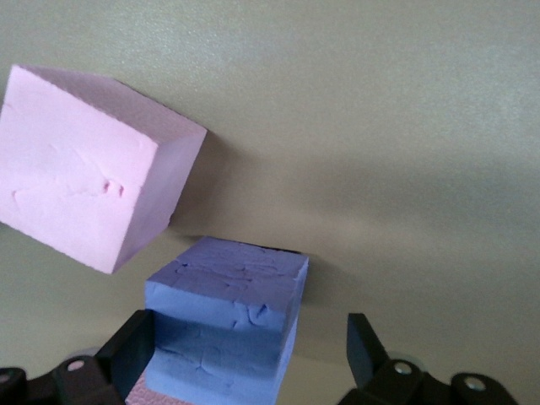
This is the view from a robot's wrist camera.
The point at (102, 329) — depth? 22.1 cm
Which of these two is further from the camera: the point at (245, 212), the point at (150, 169)? the point at (245, 212)
Which is nearer in depth, the point at (28, 145) or the point at (325, 33)? the point at (28, 145)
How far from the camera would you say the point at (245, 29) is? 15.9 cm
Depth reading at the point at (397, 68)? 15.6 cm
What's the distance between the point at (245, 212) and the point at (245, 29)? 9.4 cm
Determine the distance from the point at (102, 329) to the point at (397, 68). 24.0 cm
